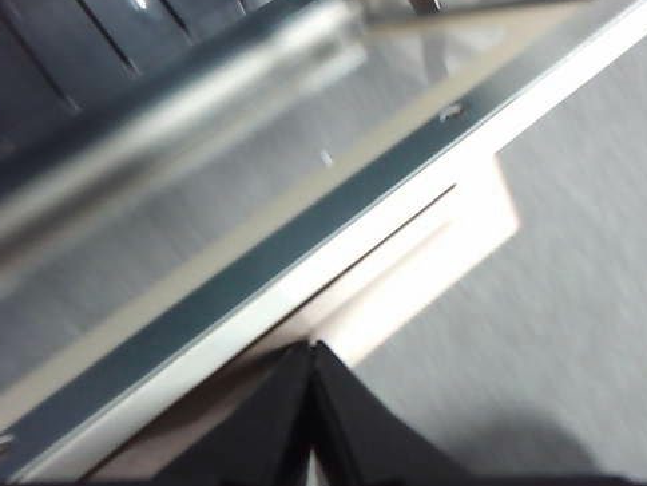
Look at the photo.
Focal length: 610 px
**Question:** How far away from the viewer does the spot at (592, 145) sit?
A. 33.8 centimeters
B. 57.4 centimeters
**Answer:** A

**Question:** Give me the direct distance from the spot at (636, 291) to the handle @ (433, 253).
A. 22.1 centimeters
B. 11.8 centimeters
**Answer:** A

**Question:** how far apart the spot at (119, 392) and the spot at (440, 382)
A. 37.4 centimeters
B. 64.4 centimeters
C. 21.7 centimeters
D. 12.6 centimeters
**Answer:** C

